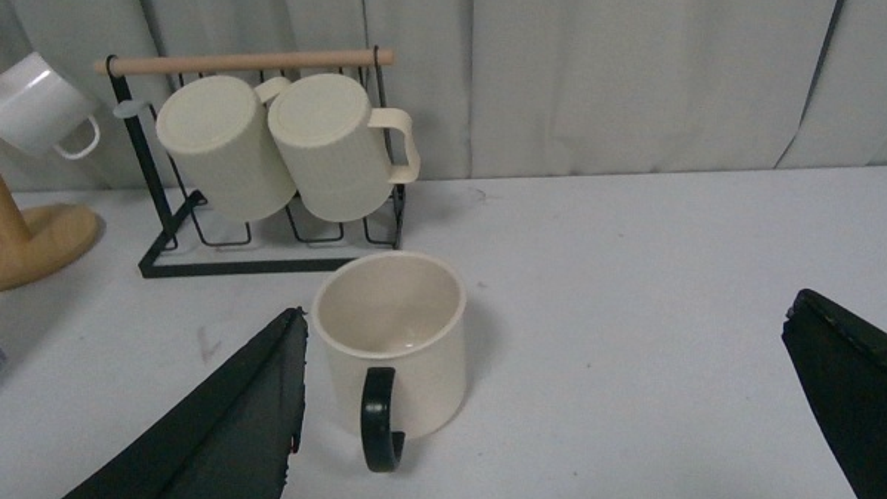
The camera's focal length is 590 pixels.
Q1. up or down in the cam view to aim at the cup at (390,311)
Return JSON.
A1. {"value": "down"}

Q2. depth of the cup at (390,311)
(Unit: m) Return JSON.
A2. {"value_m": 0.424}

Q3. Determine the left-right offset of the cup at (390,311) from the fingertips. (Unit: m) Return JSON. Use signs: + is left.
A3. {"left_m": 0.069}

